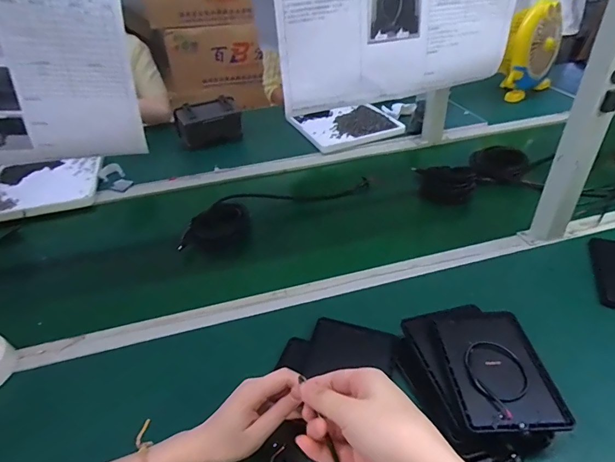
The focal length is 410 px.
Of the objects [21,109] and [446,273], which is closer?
[21,109]

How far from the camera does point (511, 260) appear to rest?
718 mm

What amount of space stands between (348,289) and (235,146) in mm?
694

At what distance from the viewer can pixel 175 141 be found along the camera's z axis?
1.264m

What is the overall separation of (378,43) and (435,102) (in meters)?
0.650

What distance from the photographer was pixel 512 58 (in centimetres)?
129.0

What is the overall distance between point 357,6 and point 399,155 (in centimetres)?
73.7

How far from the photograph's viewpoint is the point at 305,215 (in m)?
0.859

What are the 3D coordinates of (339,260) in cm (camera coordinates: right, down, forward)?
(6.2, 5.7, 79.4)

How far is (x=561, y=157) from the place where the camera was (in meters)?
0.681

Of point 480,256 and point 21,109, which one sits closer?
point 21,109

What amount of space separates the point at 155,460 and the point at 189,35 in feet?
7.013

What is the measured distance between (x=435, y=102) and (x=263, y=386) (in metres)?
0.915

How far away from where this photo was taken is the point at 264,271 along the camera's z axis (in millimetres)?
772

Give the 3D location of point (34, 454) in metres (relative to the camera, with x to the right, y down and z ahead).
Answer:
(-0.363, 0.297, 0.546)

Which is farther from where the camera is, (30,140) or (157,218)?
(157,218)

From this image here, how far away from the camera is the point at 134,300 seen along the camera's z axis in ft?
2.427

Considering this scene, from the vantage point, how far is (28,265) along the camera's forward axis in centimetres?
85.5

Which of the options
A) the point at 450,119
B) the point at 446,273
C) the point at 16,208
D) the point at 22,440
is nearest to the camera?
the point at 22,440

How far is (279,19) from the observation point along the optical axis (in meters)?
0.445

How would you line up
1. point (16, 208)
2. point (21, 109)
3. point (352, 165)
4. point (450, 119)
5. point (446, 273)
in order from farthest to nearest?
point (450, 119)
point (352, 165)
point (16, 208)
point (446, 273)
point (21, 109)

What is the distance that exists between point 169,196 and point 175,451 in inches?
28.01

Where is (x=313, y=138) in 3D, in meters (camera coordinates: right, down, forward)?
(0.018, -0.264, 1.168)
